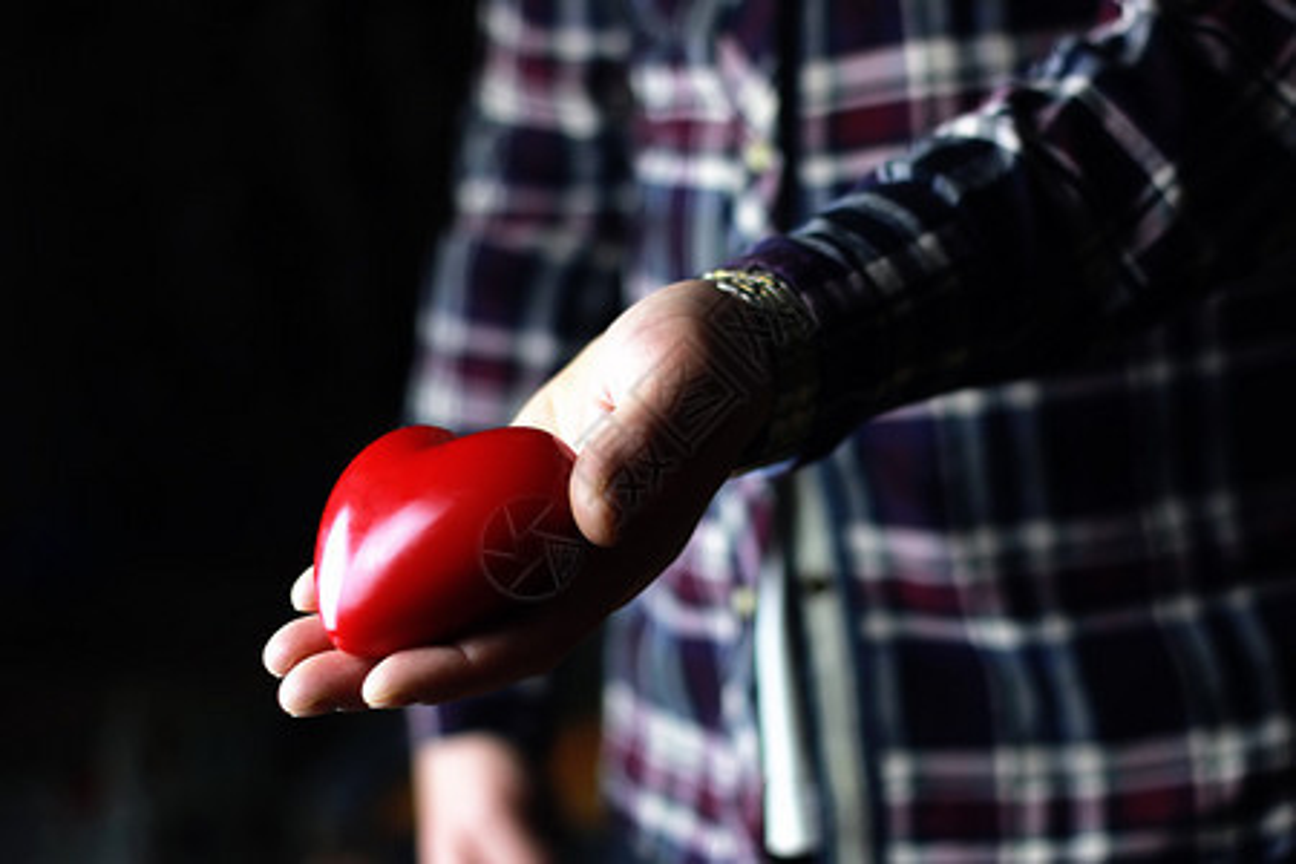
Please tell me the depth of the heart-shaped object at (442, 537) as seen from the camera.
64 cm
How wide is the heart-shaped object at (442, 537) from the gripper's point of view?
8 cm
